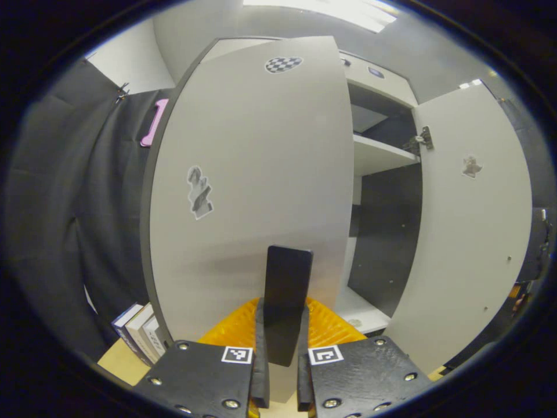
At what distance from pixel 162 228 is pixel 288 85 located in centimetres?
22.2

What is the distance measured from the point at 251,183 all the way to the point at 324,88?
16.7 cm

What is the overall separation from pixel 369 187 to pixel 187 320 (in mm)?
505

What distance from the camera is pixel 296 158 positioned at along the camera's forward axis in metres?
0.17

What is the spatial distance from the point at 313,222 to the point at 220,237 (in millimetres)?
85

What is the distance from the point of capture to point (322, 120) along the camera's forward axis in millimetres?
176

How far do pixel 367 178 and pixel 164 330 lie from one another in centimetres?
55.7

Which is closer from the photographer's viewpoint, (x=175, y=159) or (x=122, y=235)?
(x=175, y=159)

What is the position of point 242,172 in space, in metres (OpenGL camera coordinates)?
(-0.032, 0.038, -0.161)

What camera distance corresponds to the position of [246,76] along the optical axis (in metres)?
0.17

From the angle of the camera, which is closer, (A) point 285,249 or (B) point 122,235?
(A) point 285,249

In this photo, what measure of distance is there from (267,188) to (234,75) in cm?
17.1

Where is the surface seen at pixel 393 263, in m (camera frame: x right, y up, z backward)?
(0.268, -0.142, -0.354)

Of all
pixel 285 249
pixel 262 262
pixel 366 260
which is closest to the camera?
pixel 285 249

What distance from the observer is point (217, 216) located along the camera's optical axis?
0.15 meters

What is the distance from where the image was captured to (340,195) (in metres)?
0.17

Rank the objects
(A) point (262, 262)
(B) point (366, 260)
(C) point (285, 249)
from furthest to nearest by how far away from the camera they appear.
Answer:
(B) point (366, 260)
(A) point (262, 262)
(C) point (285, 249)

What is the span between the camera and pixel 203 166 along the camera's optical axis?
154mm

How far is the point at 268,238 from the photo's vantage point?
160mm

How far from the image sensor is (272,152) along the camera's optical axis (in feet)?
0.55

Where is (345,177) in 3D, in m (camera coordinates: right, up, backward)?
(0.068, 0.036, -0.176)

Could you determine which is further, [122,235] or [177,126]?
[122,235]

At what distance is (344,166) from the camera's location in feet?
0.58
